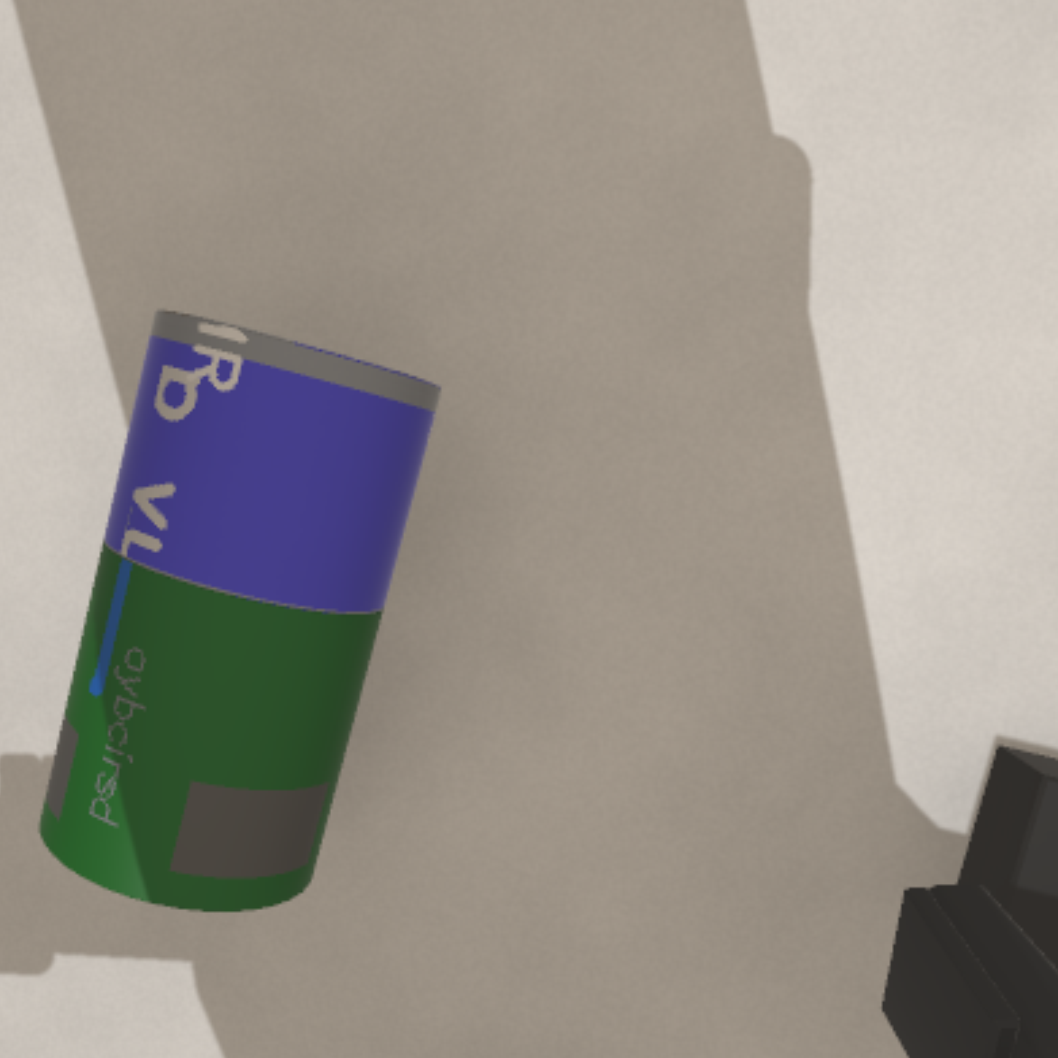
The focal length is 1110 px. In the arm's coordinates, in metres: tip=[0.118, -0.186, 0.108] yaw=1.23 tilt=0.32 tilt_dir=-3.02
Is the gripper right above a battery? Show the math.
Battery: at (234, 615)
Where the gripper would land: (439, 845)
Offset right in the image ≈ -0.018 m
Offset up in the image ≈ 0.035 m
Image right, in the arm's axes = (cos(yaw), sin(yaw)) = (cos(1.23), sin(1.23)) = (0.334, 0.942)
Image up, in the arm's axes = (-sin(yaw), cos(yaw)) = (-0.942, 0.334)
Move = offset right × image right + offset up × image up = -0.018 × (0.334, 0.942) + 0.035 × (-0.942, 0.334) = (-0.039, -0.005) m
Goal = tip + move = (0.118, -0.186) + (-0.039, -0.005) = (0.079, -0.191) m
Distance to move = √((-0.039)² + (-0.005)²) = 0.039 m
Lined up (within 0.02 m)? 0.039 ≥ 0.02, so no
